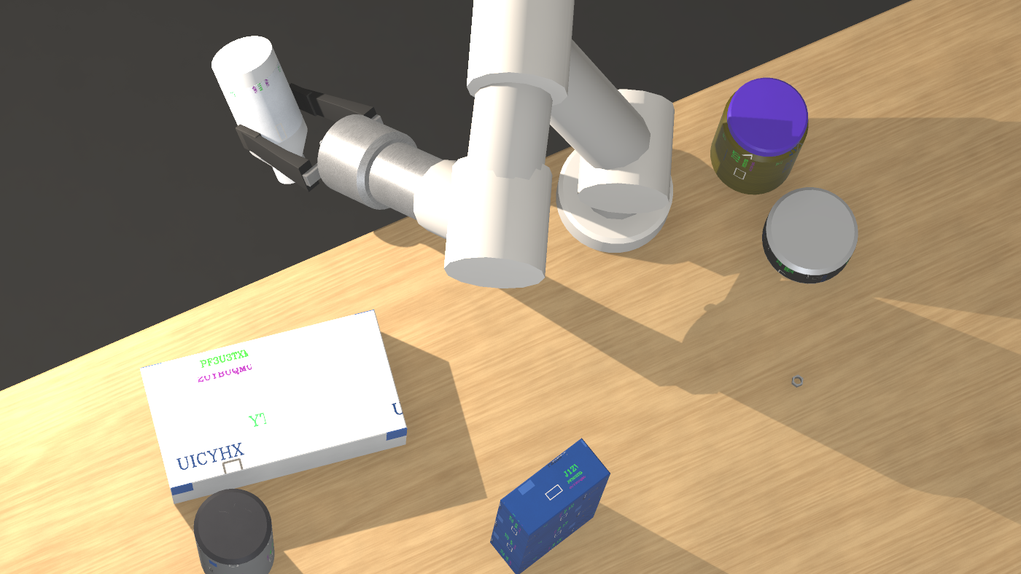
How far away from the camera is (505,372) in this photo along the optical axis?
261.3 cm

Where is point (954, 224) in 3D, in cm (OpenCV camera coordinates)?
(41.4, -5.8, 268.0)

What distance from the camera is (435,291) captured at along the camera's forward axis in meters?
2.632

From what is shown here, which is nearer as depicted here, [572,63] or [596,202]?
[572,63]

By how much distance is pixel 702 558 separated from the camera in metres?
2.573

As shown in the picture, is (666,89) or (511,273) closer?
(511,273)

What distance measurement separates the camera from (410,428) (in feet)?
8.506

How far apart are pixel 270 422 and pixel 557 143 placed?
90.0 centimetres

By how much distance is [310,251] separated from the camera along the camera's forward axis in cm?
328.0

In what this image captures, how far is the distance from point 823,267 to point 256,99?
0.545 metres

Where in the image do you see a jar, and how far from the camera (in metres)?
[759, 136], 2.571 metres

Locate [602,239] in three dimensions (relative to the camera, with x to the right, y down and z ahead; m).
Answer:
(0.083, -0.044, 2.621)

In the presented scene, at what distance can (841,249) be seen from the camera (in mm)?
2629

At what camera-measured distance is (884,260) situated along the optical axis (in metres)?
2.666

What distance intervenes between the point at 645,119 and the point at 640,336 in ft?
0.741

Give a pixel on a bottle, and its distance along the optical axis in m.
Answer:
(260, 94), 2.473 m

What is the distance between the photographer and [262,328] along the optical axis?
2612mm

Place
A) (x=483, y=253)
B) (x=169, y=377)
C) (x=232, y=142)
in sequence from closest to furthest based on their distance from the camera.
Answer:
(x=483, y=253), (x=169, y=377), (x=232, y=142)

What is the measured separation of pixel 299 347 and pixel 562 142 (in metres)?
0.858
